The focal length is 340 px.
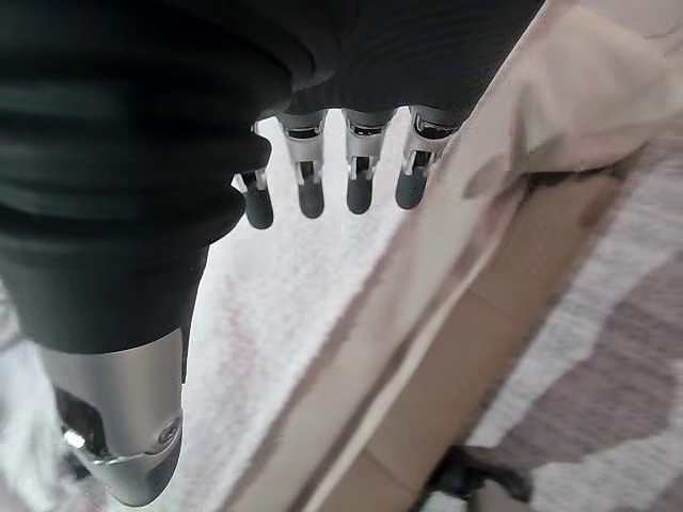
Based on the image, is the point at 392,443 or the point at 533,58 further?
the point at 392,443

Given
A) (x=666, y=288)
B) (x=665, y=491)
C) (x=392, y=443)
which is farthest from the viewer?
(x=666, y=288)

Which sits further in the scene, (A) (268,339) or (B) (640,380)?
(B) (640,380)

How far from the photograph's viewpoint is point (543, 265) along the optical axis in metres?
0.428

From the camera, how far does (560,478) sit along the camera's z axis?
0.512 m

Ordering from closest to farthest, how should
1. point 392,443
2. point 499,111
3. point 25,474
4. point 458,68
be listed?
point 458,68 → point 25,474 → point 499,111 → point 392,443

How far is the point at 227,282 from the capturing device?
27.1 centimetres

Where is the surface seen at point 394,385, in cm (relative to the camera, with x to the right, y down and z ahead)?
(8.2, 13.4, 40.1)

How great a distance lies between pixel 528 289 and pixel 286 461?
13.66 inches

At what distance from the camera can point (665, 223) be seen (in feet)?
2.055

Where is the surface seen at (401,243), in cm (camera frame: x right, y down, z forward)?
(6.5, -2.5, 28.7)

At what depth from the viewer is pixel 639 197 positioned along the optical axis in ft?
2.092

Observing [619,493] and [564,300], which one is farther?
[564,300]

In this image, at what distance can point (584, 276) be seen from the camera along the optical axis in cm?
61.6

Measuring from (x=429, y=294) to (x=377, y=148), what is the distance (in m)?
0.239

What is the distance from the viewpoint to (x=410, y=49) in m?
0.074

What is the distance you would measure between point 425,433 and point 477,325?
14.3 centimetres

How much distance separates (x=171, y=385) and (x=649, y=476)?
0.720 metres

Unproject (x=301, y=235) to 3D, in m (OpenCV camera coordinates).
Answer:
(-0.019, -0.031, 0.276)

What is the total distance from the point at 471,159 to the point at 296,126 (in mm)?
236

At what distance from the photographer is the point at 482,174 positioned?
317 mm

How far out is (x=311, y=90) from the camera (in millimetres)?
89
